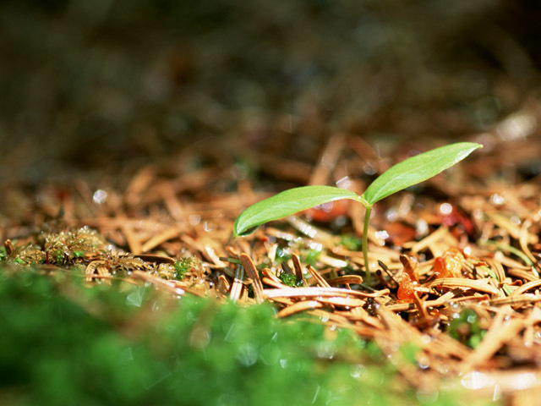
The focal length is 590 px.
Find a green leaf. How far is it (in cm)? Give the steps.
Position in the image: (287, 205)
Endpoints: (235, 222), (355, 193)
Size in pixels = √((355 − 235)² + (222 − 193)²) = 123 px
True size ≈ 2.1 cm
Depth = focal length × true size / size in pixels = 590 × 2.1 / 123 = 10.1 cm
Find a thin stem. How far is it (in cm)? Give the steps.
Position in the image: (366, 244)
Endpoints: (367, 205), (367, 284)
Size in pixels = 284 − 205 = 79 px
True size ≈ 1.4 cm
Depth = focal length × true size / size in pixels = 590 × 1.4 / 79 = 10.5 cm
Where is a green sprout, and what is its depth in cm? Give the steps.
Position in the image: (368, 198)
Endpoints: (233, 228), (482, 145)
Size in pixels = √((482 − 233)² + (228 − 145)²) = 262 px
True size ≈ 4.5 cm
Depth = focal length × true size / size in pixels = 590 × 4.5 / 262 = 10.1 cm
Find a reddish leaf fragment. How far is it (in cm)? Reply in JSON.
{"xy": [449, 264], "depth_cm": 10.9}
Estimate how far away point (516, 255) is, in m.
0.118
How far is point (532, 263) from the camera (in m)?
0.114
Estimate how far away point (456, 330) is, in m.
0.096
